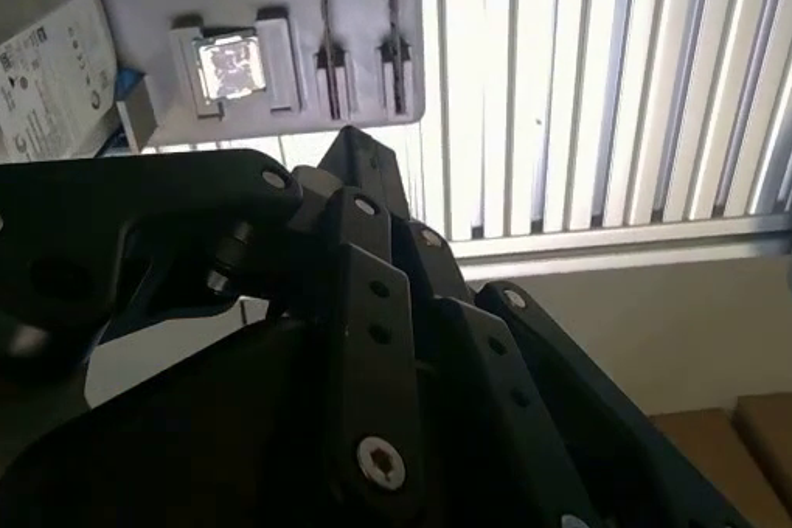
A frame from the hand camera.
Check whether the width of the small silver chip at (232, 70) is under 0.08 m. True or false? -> true
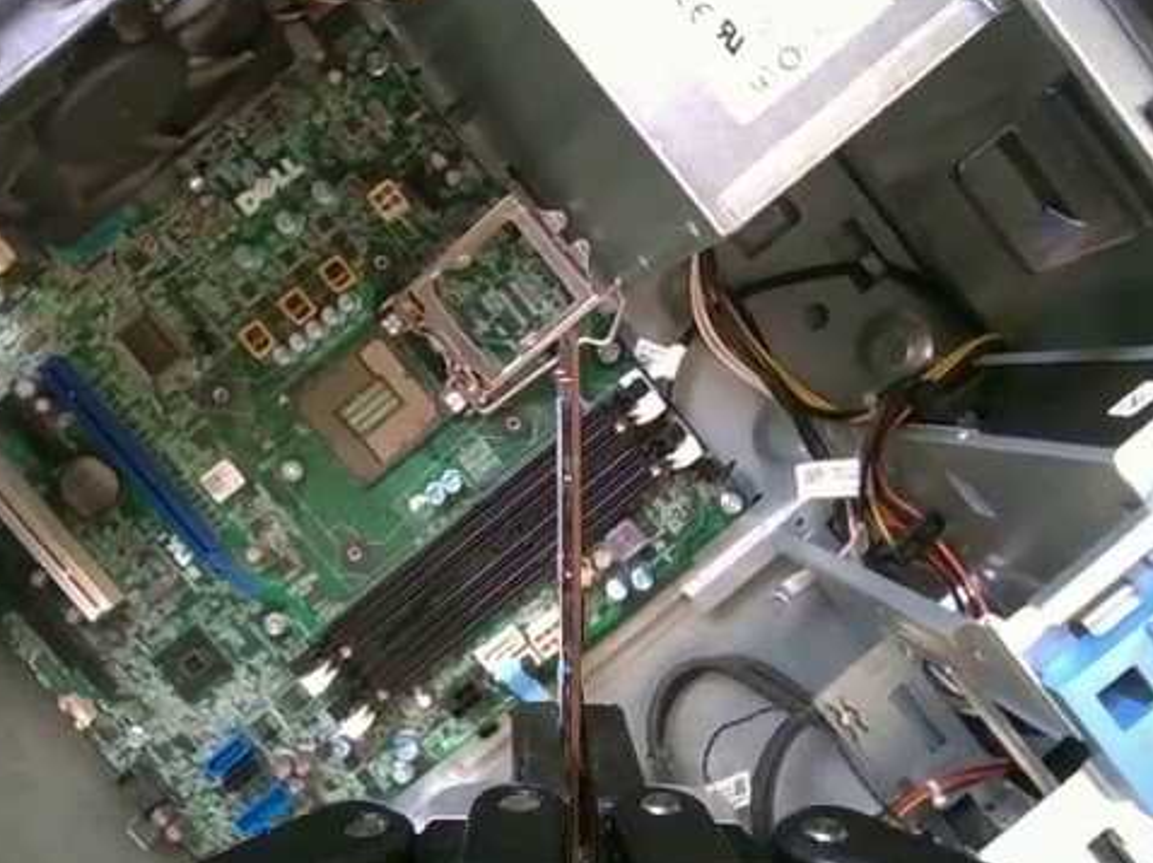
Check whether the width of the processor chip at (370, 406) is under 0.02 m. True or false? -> false
